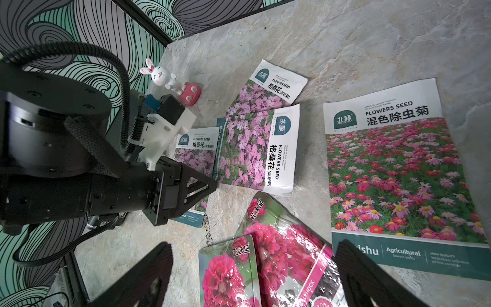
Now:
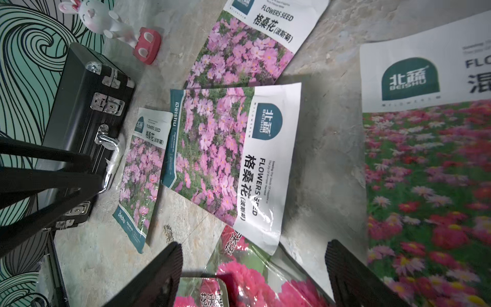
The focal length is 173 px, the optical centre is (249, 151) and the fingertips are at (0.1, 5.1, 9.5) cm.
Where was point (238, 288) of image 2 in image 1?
[259, 239]
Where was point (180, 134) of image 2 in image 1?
[223, 144]
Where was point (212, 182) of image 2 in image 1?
[247, 168]
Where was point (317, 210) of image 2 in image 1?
[305, 185]
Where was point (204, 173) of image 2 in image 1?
[241, 163]
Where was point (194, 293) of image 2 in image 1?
[228, 250]
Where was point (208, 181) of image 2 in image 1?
[245, 167]
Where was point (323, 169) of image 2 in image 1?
[308, 163]
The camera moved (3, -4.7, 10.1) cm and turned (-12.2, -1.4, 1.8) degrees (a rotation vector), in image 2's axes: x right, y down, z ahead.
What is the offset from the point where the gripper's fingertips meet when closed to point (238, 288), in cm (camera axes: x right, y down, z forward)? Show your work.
Match in image 1: (259, 239)
Lens distortion: small
Without the rotation = (259, 239) rotated by (12.2, 1.4, -1.8) degrees = (264, 196)
Shift in y = 196 - 288 = -92 px
Pixels from centre = 196 - 151 = 45 px
Depth = (focal length * move down - pixels from centre * move ahead) / shift = (173 * (-4.7) - 45 * 10.1) / (-92) = (-813.1 - 454.5) / (-92) = -1267.6 / (-92) = 13.8 cm
Right of the camera: about -0.9 cm
Down from the camera: about 10.2 cm
Offset = (right, down, depth) - fingertips = (-0.9, 10.2, 13.8) - (0.1, 5.1, 9.5) = (-1.0, 5.1, 4.3) cm
Between the fingers? no
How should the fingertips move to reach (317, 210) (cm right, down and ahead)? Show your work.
Match in image 1: (305, 185)
Lens distortion: small
Without the rotation = (305, 185) rotated by (12.2, 1.4, -1.8) degrees = (309, 146)
Shift in y = 146 - 210 = -64 px
Pixels from centre = 146 - 151 = -5 px
Depth = (focal length * move down - pixels from centre * move ahead) / shift = (173 * (-4.7) - (-5) * 10.1) / (-64) = (-813.1 - (-50.5)) / (-64) = -762.6 / (-64) = 11.9 cm
Right of the camera: about 4.7 cm
Down from the camera: about 3.7 cm
Offset = (right, down, depth) - fingertips = (4.7, 3.7, 11.9) - (0.1, 5.1, 9.5) = (4.6, -1.4, 2.4) cm
Between the fingers? no
